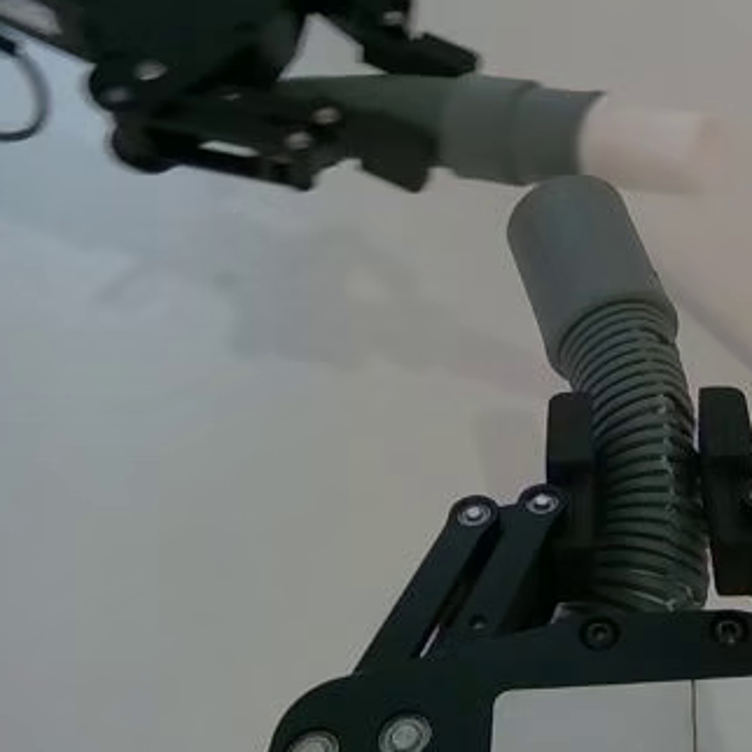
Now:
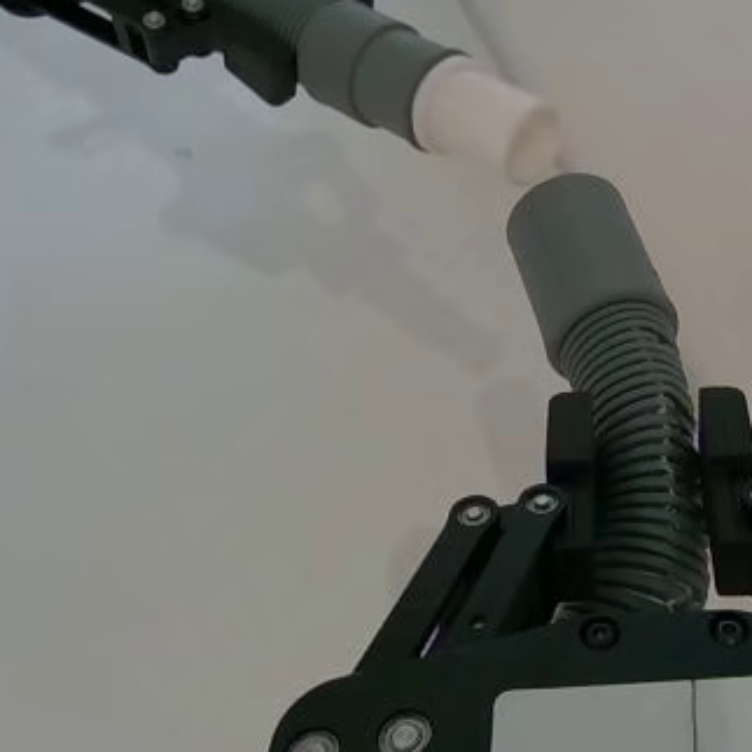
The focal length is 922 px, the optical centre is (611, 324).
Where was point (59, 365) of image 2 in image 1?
[137, 544]
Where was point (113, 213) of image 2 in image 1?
[123, 377]
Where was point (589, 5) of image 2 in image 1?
[511, 45]
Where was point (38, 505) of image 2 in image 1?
[178, 689]
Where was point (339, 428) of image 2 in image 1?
[430, 517]
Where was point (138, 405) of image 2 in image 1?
[231, 557]
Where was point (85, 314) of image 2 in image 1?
[140, 485]
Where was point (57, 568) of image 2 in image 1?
[224, 744]
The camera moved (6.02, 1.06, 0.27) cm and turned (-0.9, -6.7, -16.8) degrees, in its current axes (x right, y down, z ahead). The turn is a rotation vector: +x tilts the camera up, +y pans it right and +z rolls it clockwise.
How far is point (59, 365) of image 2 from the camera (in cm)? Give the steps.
Same point in image 1: (137, 544)
Lens distortion: small
Without the rotation = (137, 544) rotated by (0.9, 6.7, 16.8) degrees = (228, 395)
Shift in x = 228 - 59 = 169 px
Pixels from centre = 228 - 611 = -383 px
Depth = (focal length × move right - pixels from centre × move ahead) / shift = (922 × 6.02 - (-383) × 0.27) / 169 = (5550.44 - (-103.41)) / 169 = 5653.85 / 169 = 33.5 cm
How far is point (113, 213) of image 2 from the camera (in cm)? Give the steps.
Same point in image 1: (123, 377)
Lens distortion: small
Without the rotation = (123, 377) rotated by (0.9, 6.7, 16.8) degrees = (259, 240)
Shift in x = 259 - 113 = 146 px
Pixels from centre = 259 - 611 = -352 px
Depth = (focal length × move right - pixels from centre × move ahead) / shift = (922 × 6.02 - (-352) × 0.27) / 146 = (5550.44 - (-95.04)) / 146 = 5645.48 / 146 = 38.7 cm
